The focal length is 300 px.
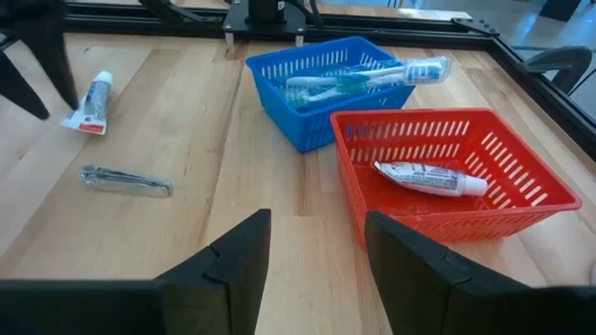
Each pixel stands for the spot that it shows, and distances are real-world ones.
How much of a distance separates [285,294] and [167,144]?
188 mm

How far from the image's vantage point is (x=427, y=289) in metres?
0.067

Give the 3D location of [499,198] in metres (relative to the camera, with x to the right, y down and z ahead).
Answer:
(0.171, 0.025, 0.253)

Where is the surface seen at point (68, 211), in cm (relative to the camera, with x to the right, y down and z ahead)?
(-18.4, 3.5, 24.3)

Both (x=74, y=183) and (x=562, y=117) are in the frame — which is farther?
(x=562, y=117)

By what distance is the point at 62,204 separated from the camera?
9.73 inches

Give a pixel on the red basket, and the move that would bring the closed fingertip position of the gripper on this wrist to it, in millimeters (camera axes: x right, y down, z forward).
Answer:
(456, 172), offset (127, -15, 149)

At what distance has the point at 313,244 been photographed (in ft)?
0.774

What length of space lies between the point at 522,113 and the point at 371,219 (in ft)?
1.268

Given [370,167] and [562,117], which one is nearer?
[370,167]

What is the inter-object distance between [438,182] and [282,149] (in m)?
0.146

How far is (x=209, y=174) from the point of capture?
0.913 ft

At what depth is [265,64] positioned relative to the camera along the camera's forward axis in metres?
0.324

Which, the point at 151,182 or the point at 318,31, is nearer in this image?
the point at 151,182

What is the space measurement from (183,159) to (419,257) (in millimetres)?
259

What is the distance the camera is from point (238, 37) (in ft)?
1.521

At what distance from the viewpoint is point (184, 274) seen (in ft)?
0.197

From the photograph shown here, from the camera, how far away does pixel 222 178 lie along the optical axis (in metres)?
0.276
